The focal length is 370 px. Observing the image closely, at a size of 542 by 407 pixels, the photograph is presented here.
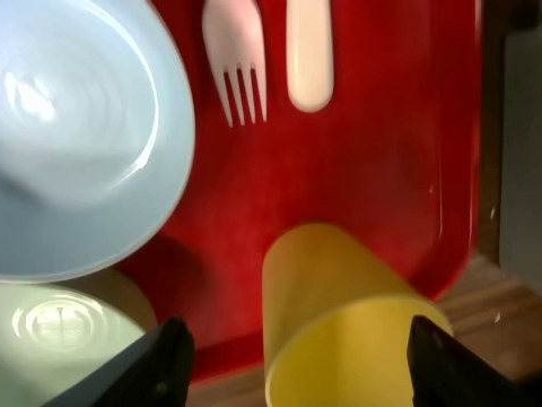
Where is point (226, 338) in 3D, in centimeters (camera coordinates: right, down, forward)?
(-2.6, 8.1, 22.3)

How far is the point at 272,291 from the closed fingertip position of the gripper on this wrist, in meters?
0.075

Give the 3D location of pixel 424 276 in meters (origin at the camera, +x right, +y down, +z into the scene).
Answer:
(0.098, 0.047, 0.227)

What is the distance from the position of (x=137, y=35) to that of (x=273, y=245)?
0.380 feet

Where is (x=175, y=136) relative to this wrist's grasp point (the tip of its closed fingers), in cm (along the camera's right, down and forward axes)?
(-4.5, -6.1, 5.7)

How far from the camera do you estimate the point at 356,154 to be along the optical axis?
0.624ft

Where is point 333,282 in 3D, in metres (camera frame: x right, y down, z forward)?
(0.025, 0.031, 0.143)

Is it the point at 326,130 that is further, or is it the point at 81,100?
the point at 326,130

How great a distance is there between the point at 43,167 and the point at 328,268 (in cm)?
13.0

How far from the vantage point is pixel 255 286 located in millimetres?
212

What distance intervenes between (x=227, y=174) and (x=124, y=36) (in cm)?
7.2

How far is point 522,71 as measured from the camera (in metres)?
0.180

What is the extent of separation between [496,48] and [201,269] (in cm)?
19.7

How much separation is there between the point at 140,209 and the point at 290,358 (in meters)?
0.084

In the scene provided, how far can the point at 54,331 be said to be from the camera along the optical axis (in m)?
0.198

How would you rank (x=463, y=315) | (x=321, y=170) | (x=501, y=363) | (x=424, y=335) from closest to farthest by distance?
(x=424, y=335) < (x=321, y=170) < (x=463, y=315) < (x=501, y=363)

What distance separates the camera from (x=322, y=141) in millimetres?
185

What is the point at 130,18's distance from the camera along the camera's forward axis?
5.39 inches

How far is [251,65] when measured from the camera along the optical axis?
6.38 inches

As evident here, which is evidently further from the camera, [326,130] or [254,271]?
[254,271]

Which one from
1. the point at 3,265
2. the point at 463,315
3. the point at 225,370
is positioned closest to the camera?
the point at 3,265

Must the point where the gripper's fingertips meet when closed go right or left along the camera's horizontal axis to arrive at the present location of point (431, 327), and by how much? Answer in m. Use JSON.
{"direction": "right", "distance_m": 0.030}

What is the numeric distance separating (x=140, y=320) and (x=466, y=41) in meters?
0.198

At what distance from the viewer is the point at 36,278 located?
14.1 cm

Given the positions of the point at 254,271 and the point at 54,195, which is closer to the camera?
the point at 54,195

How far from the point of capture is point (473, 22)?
0.525ft

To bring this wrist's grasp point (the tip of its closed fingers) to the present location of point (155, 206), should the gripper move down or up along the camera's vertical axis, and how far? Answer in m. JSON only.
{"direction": "up", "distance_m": 0.033}
